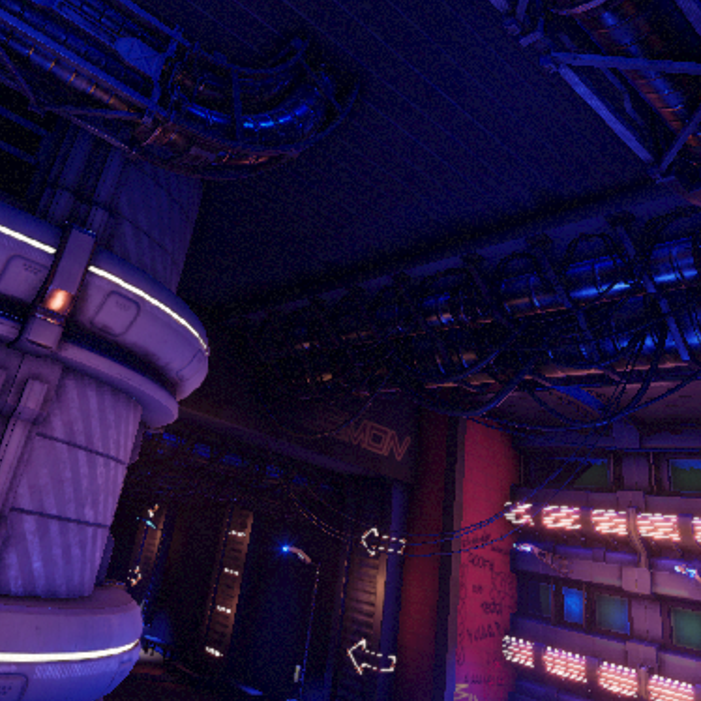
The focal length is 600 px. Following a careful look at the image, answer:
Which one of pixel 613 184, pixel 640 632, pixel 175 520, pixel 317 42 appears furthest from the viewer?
pixel 175 520

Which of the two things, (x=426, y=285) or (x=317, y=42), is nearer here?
(x=317, y=42)

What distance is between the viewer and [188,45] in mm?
6643

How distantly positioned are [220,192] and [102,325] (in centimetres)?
543

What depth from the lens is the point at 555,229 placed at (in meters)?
11.9

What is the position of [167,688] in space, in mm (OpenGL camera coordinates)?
(-7800, -13753, -26673)

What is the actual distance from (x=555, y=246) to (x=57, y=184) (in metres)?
9.58

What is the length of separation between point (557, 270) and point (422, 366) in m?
4.59

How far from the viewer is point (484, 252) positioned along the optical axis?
13.1m

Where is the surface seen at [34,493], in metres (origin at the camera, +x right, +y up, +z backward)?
(-4.41, -1.96, -8.23)

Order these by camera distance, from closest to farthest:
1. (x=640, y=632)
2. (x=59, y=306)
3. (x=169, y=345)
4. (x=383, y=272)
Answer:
(x=59, y=306) < (x=169, y=345) < (x=383, y=272) < (x=640, y=632)

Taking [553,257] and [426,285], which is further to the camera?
[426,285]

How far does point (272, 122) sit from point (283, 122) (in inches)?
8.1

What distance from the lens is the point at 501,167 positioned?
10835 mm

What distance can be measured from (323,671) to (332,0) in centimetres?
2530

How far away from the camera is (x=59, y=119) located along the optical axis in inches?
353

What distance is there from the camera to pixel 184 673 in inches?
1116

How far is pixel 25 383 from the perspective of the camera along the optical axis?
312 inches

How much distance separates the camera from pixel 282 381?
19.7 m

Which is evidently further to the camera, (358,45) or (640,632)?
(640,632)

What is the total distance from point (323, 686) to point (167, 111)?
2503cm

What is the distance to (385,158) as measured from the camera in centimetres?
1090

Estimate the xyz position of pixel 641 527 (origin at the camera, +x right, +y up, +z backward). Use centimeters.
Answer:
(956, -564, -2316)
